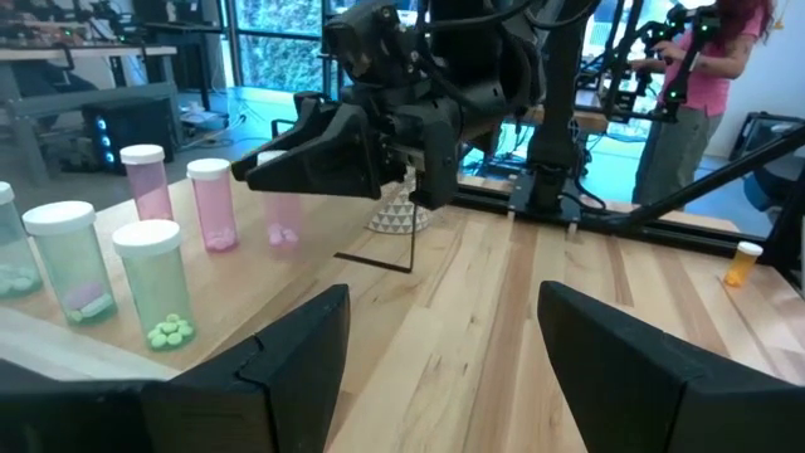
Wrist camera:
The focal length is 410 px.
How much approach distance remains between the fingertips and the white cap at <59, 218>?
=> 83 mm
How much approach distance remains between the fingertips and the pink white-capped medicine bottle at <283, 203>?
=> 187 mm
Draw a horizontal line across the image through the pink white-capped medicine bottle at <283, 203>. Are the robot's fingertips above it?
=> no
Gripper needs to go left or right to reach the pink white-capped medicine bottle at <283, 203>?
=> left
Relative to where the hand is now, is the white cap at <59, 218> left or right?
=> left
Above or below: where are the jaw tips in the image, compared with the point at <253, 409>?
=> above
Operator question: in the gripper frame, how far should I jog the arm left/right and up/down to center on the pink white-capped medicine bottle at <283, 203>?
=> 100 mm to the left, then 27 mm down
